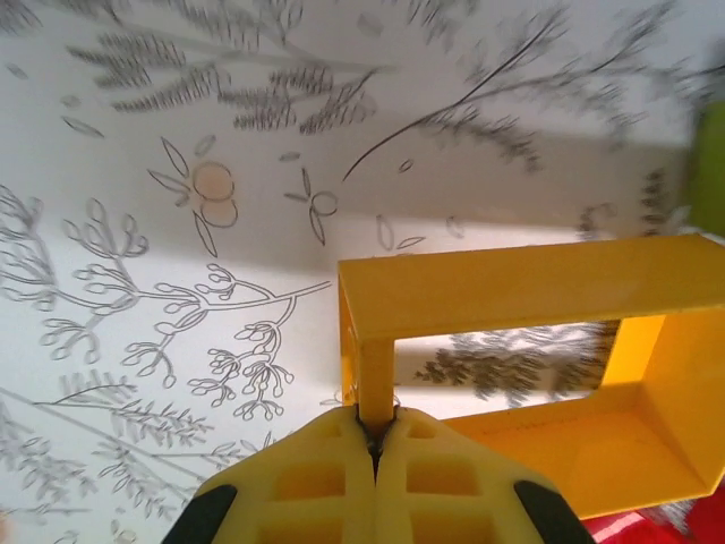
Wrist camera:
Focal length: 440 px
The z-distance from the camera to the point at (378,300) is 87 mm.
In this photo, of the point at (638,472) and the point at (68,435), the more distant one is the point at (68,435).
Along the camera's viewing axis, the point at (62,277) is 124 mm out.
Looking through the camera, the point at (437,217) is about 121 mm away.
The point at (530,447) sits 127 mm from the camera.
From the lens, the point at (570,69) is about 107 mm away.
